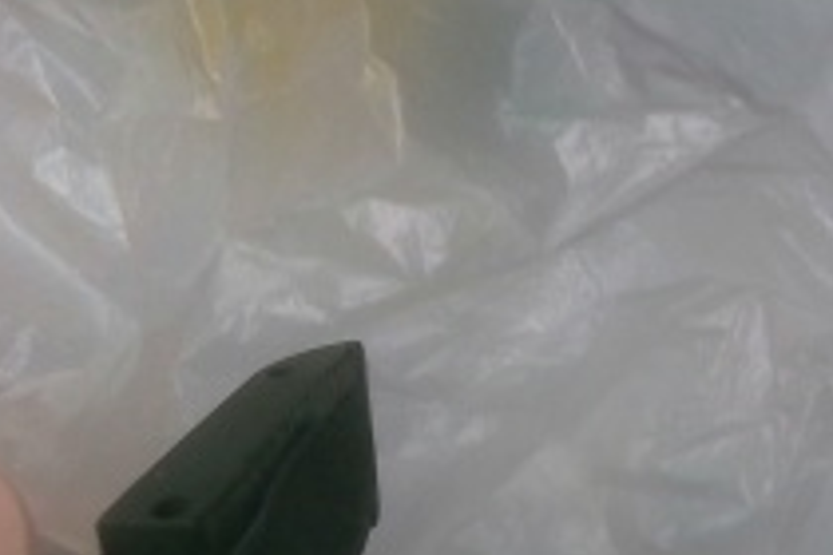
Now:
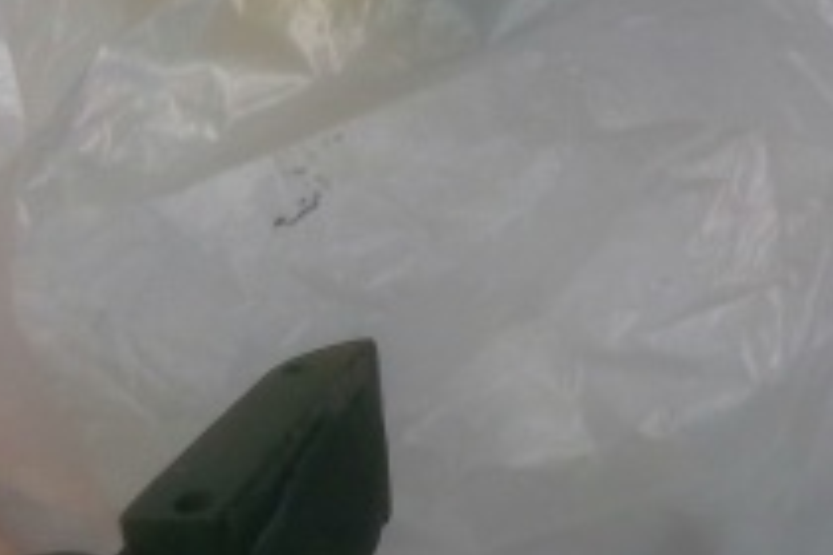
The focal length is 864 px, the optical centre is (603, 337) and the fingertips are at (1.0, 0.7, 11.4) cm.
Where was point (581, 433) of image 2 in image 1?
[606, 541]
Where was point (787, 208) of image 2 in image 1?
[779, 361]
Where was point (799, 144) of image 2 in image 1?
[790, 307]
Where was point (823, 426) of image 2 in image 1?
[810, 542]
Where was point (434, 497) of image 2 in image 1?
out of view
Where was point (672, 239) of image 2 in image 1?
[683, 379]
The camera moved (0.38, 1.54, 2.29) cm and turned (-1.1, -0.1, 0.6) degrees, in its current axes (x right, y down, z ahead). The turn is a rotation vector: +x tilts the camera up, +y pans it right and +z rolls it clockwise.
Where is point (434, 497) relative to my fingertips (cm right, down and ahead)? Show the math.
Match in image 1: out of view, so can't triangulate
Depth by eye ≈ 15.6 cm
Right of the camera = (x - centre x) × depth / focal length = (434 - 603) × 15.6 / 864 = -3.1 cm
Down from the camera = (y - centre y) × depth / focal length = (497 - 337) × 15.6 / 864 = 2.9 cm
From the fingertips = (right, down, depth) - fingertips = (-3.1, 2.9, 15.6) - (1.0, 0.7, 11.4) = (-4.1, 2.2, 4.2) cm
Is that point where the fingertips would close? no
